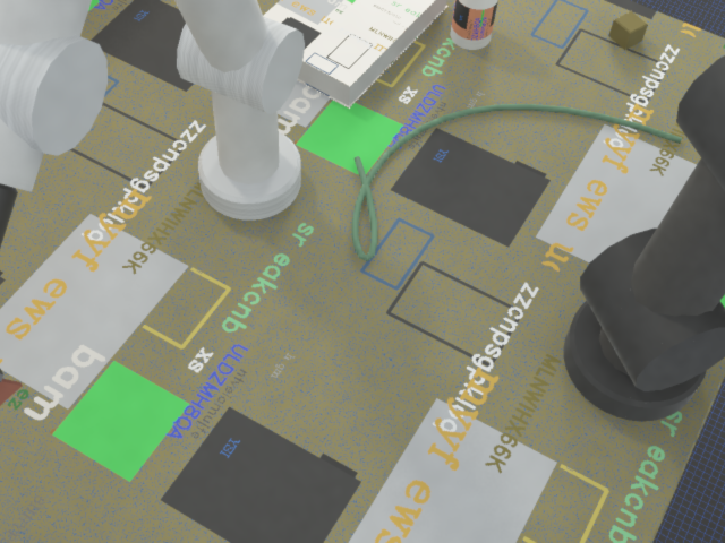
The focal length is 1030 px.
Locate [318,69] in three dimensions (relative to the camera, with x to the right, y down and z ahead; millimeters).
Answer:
(-47, -220, 1120)

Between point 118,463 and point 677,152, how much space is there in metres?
0.671

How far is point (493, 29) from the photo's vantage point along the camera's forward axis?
1.218 m

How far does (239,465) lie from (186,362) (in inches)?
4.53

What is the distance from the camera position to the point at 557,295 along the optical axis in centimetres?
101.0

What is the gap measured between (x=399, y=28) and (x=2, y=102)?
0.612 meters

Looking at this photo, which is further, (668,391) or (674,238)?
(668,391)

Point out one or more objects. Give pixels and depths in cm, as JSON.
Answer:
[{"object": "block", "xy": [628, 29], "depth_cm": 118.7}]

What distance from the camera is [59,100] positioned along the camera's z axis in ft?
2.140

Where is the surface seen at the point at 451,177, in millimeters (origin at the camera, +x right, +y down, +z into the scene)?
(94, -100, 1089)

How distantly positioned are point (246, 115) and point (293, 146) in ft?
0.394

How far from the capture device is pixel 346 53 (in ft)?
3.727

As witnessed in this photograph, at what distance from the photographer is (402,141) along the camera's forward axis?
110.6 centimetres

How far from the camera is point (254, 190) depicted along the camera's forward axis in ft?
3.357

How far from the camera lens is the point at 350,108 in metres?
1.138

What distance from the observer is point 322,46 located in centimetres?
114.0

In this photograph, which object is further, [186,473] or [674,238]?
[186,473]
